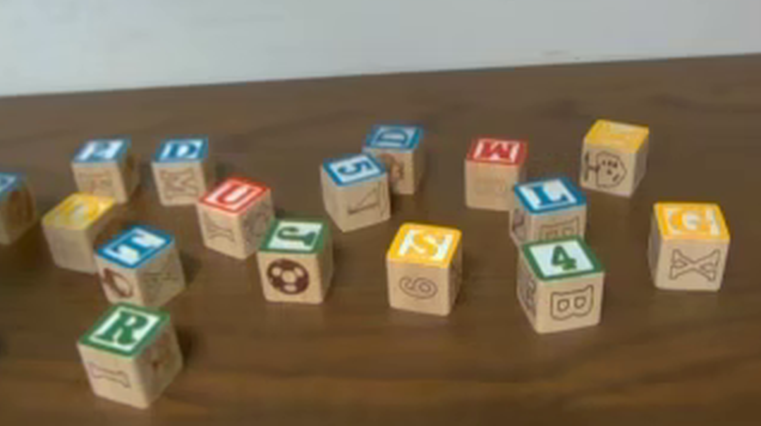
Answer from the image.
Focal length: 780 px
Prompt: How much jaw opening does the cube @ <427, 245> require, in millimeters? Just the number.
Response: 35

